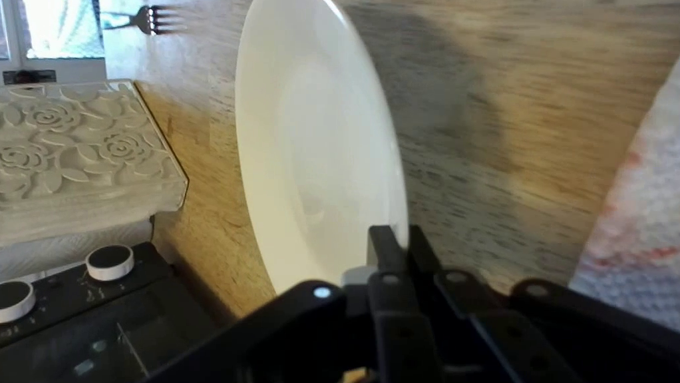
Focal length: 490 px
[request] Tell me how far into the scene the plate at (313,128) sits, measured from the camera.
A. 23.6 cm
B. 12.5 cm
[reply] A. 23.6 cm
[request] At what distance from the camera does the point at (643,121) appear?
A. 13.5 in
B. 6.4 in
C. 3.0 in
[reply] B. 6.4 in
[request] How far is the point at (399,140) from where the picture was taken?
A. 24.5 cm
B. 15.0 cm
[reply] A. 24.5 cm
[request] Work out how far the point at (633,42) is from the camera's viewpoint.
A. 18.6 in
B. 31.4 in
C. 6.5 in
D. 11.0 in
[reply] C. 6.5 in
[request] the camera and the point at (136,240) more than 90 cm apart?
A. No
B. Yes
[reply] A. No
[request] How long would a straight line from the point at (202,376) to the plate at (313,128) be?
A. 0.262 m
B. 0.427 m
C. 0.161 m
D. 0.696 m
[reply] C. 0.161 m
